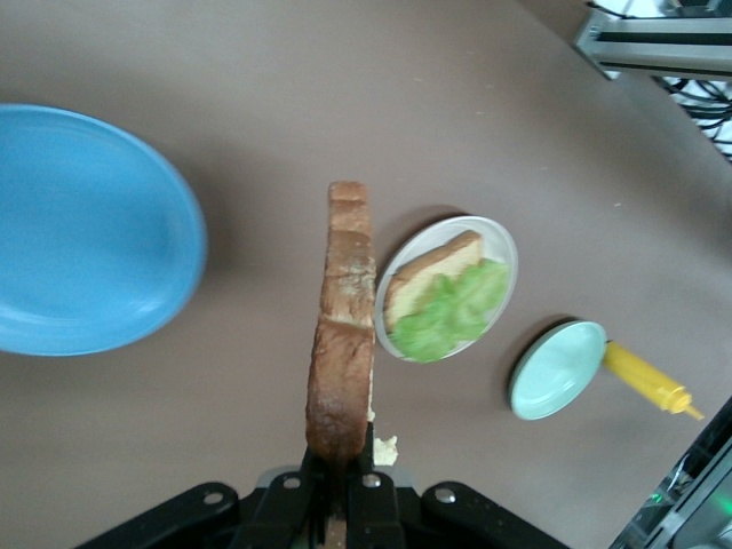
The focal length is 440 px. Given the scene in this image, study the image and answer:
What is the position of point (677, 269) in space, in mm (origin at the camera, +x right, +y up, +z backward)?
(573, 19, -818)

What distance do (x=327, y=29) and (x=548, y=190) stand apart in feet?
1.142

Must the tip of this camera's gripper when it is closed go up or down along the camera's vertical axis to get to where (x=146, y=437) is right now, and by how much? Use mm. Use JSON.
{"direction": "down", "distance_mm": 107}

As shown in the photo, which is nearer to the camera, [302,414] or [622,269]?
[302,414]

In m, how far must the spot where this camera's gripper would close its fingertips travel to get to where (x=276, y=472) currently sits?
0.460

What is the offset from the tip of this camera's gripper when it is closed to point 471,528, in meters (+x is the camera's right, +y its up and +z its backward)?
(0.032, 0.008, 0.069)

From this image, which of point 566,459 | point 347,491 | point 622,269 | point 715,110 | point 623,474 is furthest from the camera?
point 623,474

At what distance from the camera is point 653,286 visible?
0.808m

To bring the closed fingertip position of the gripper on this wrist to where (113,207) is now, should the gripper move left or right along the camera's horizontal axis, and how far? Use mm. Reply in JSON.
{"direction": "left", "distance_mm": 194}

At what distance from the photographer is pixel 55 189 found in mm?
329

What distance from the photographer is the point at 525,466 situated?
90.5 centimetres

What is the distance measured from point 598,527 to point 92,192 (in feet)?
5.120

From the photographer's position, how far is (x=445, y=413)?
695mm

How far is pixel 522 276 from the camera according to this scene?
627 mm

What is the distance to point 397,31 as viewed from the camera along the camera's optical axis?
1.300 feet

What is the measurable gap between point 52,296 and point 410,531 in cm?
37.4

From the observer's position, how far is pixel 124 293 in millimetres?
384

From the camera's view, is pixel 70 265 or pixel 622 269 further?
pixel 622 269

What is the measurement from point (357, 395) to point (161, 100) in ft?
1.042

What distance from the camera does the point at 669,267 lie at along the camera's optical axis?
80.0 centimetres

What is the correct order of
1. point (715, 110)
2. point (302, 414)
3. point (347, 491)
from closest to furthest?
point (347, 491), point (302, 414), point (715, 110)

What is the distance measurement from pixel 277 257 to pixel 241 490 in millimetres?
329

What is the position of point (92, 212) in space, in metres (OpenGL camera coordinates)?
(-0.219, 0.053, -0.346)

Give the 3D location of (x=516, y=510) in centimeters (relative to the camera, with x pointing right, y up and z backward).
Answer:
(33.0, -52.1, -99.0)

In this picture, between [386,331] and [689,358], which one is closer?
[386,331]

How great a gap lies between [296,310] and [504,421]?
491mm

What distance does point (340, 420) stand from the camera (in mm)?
123
